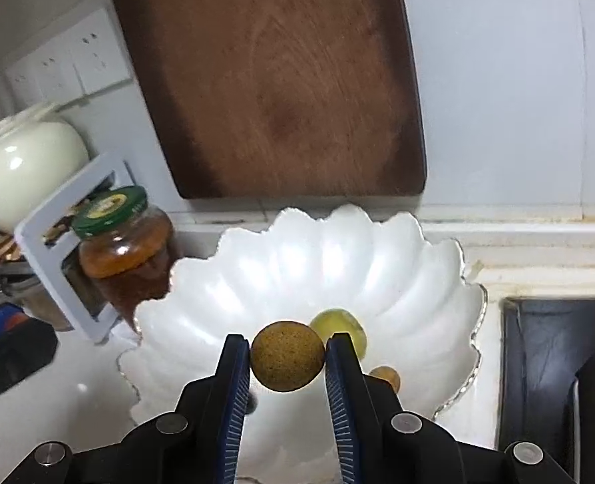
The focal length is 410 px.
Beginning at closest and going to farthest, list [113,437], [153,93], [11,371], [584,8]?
[11,371]
[584,8]
[113,437]
[153,93]

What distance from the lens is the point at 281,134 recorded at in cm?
35.5

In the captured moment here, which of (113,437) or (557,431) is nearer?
(557,431)

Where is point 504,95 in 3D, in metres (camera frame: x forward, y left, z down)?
(0.293, -0.171, -0.120)

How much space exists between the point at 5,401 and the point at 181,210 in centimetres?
33.5

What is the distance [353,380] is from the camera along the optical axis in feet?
0.312

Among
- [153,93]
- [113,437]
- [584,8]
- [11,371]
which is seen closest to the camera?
[11,371]

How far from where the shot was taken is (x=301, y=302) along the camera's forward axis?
39.4 centimetres

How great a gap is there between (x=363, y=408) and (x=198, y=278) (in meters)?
0.325

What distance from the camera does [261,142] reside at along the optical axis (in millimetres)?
368

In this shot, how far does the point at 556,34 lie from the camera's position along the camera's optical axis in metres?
0.245

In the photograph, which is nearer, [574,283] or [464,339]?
[464,339]

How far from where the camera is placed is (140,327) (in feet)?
1.090

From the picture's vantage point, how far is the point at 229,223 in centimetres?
49.1

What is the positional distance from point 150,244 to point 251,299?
0.112m

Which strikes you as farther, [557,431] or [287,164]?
[287,164]

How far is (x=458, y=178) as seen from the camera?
35.5cm

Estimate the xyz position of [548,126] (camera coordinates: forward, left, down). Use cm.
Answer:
(29.3, -21.4, -9.6)

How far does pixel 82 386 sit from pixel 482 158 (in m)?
0.456

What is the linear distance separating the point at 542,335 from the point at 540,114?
0.601ft

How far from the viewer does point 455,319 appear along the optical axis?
0.952 feet

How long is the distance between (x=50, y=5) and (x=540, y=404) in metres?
0.639

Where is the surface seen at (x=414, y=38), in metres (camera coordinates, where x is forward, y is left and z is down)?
(0.292, -0.095, -0.163)
